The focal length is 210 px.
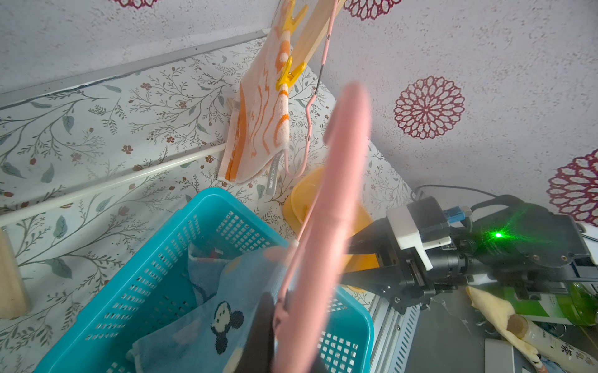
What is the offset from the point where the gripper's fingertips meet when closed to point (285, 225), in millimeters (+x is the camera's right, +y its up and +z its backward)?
(1, -30, -349)

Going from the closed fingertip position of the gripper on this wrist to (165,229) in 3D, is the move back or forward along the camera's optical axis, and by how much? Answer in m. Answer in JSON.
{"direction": "forward", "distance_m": 0.174}

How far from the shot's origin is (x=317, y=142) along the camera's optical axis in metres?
0.599

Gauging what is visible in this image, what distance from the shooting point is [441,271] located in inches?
9.31

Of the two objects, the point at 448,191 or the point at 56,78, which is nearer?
the point at 56,78

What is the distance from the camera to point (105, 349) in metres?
0.258

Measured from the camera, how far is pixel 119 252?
318mm

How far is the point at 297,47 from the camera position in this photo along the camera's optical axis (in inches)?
12.23

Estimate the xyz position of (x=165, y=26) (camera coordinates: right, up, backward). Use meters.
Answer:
(-0.262, 0.331, -0.463)

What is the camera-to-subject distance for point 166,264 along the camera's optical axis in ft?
0.994

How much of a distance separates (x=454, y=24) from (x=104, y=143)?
2.562 ft

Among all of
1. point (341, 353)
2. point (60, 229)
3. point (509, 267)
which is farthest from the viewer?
point (341, 353)

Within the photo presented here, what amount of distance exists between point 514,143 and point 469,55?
24.1 cm

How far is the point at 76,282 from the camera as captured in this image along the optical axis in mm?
287

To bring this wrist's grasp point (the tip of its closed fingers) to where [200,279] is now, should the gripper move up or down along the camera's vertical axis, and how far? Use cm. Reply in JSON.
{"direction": "down", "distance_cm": 8.9}

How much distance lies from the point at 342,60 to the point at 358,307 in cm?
67.6

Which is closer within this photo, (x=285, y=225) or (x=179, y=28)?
(x=285, y=225)

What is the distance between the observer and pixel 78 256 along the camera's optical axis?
296 mm

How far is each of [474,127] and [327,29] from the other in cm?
54.7

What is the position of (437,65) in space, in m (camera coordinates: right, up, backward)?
(0.404, 0.295, -0.550)

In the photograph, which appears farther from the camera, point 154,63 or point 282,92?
point 154,63

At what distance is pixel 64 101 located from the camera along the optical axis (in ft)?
1.166

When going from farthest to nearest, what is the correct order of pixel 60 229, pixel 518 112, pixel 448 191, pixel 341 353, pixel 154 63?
pixel 448 191, pixel 518 112, pixel 154 63, pixel 341 353, pixel 60 229

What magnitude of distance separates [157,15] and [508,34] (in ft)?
2.466

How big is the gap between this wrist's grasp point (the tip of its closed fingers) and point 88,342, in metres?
0.262

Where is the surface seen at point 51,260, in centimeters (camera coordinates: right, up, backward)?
(-31.6, -9.7, -28.3)

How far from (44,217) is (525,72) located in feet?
3.069
